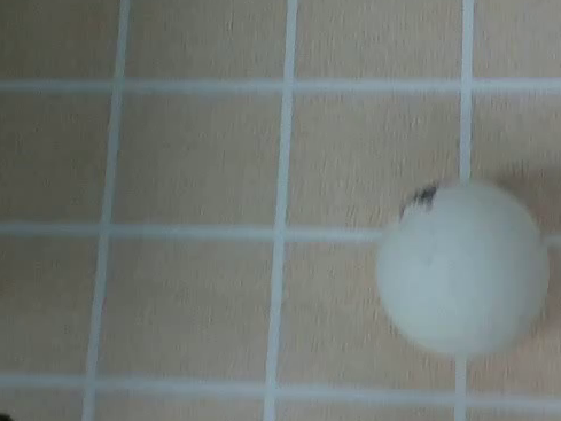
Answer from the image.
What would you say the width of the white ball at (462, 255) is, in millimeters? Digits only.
38

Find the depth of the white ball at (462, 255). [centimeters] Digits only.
22.7

